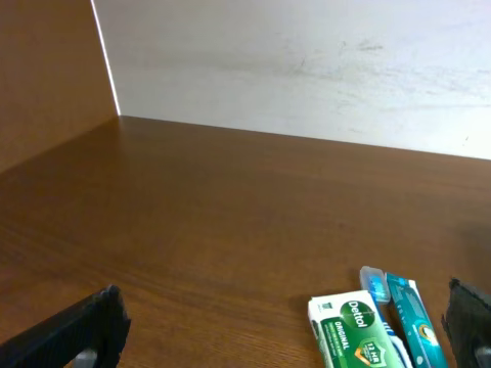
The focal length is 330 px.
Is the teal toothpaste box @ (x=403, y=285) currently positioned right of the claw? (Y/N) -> Y.
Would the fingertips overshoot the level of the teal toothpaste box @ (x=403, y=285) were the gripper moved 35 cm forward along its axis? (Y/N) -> Y.
